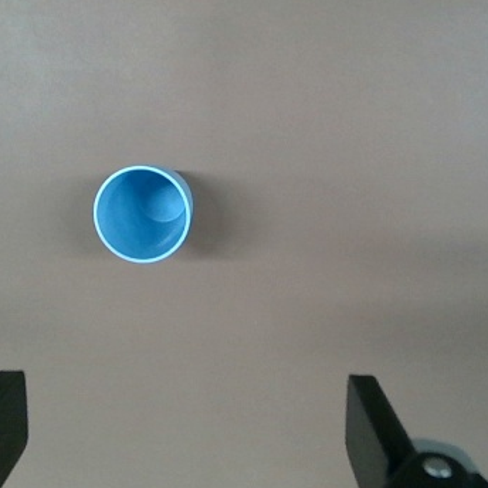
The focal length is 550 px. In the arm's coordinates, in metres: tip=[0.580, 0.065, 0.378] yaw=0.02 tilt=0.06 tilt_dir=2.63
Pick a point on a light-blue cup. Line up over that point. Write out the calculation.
Light-blue cup: pixel (143, 204)
Spot straight below the gripper: (234, 215)
Error right in the picture: about -0.089 m
Error up in the picture: about 0.011 m
Picture right, in the arm's axes = (cos(yaw), sin(yaw)) = (cos(0.02), sin(0.02)) = (1.000, 0.020)
Picture up, in the arm's axes = (-sin(yaw), cos(yaw)) = (-0.020, 1.000)
Move = error right * picture right + error up * picture up = -0.089 * (1.000, 0.020) + 0.011 * (-0.020, 1.000) = (-0.089, 0.009) m
New position = tip + move = (0.580, 0.065) + (-0.089, 0.009) = (0.491, 0.074) m
Length of the move = sqrt((-0.089)^2 + 0.009^2) = 0.089 m
Already lined up (within 0.02 m)? 0.089 >= 0.02, so no
